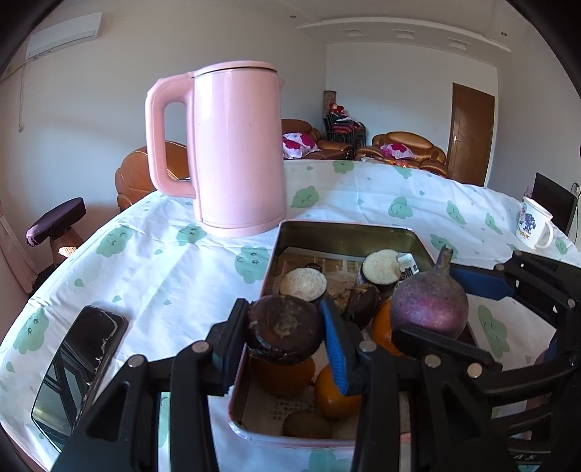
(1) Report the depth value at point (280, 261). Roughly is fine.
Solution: 0.24 metres
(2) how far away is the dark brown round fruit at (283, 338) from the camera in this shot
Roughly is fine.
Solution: 0.09 metres
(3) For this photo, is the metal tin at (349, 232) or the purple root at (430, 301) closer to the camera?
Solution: the purple root
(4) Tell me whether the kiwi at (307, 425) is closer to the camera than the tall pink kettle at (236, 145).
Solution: yes
